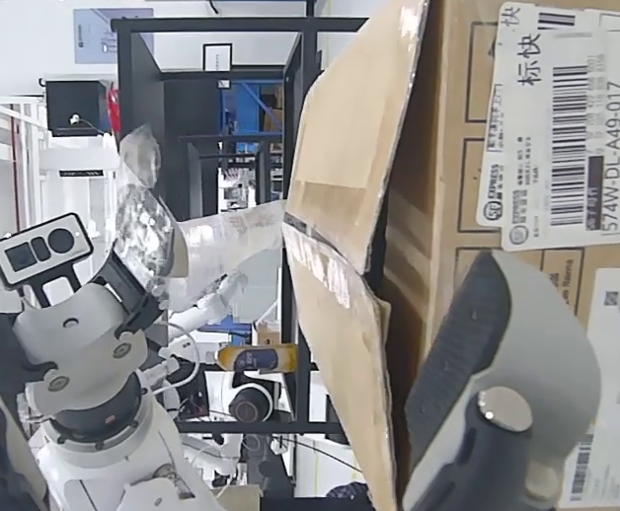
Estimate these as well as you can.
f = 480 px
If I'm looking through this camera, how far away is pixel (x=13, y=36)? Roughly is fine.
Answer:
305 centimetres
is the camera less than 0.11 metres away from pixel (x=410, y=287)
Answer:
no
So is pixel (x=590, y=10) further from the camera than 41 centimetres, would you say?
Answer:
no
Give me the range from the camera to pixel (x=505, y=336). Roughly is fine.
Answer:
9 centimetres
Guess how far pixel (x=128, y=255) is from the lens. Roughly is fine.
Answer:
26 centimetres
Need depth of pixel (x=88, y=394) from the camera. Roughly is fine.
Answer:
27 centimetres
